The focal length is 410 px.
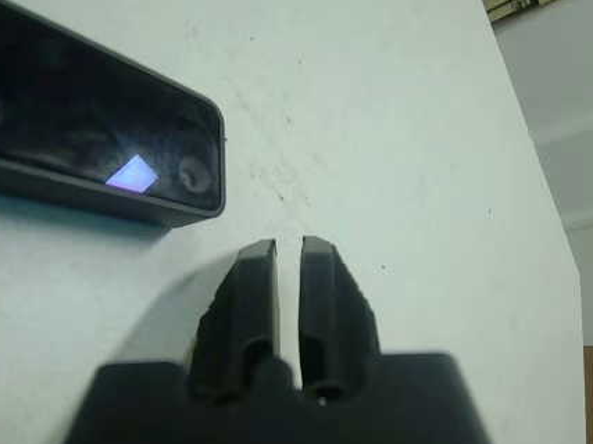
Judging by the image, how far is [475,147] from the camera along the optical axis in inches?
12.86

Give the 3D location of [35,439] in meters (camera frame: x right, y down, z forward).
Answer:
(-0.046, 0.038, 0.068)

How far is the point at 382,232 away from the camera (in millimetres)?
184

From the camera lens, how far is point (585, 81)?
100.41 inches

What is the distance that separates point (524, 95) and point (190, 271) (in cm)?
313.0

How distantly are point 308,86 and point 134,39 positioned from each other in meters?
0.073

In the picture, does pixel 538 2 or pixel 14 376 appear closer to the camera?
pixel 14 376

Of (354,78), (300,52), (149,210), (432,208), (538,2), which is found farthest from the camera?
(538,2)

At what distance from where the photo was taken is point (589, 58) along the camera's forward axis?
8.147ft

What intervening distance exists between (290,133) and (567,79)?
3.041 metres

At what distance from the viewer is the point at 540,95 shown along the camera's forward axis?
269.9cm

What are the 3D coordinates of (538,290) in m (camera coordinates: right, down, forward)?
(0.238, 0.068, 0.407)

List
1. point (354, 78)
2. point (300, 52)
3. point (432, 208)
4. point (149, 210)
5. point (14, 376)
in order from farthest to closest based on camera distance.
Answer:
point (432, 208) → point (354, 78) → point (300, 52) → point (149, 210) → point (14, 376)

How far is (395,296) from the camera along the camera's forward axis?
0.181 meters

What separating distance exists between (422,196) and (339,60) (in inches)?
3.38

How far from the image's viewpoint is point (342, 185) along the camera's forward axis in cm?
16.6

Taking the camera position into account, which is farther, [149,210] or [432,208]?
[432,208]

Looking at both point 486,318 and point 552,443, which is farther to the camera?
point 552,443

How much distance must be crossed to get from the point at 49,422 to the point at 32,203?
41mm

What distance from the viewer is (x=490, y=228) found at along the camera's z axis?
0.319 meters

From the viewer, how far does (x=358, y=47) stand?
0.667 ft

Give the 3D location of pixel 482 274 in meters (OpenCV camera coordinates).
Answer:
(0.127, 0.036, 0.282)

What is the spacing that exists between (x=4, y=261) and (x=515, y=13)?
303.6 centimetres
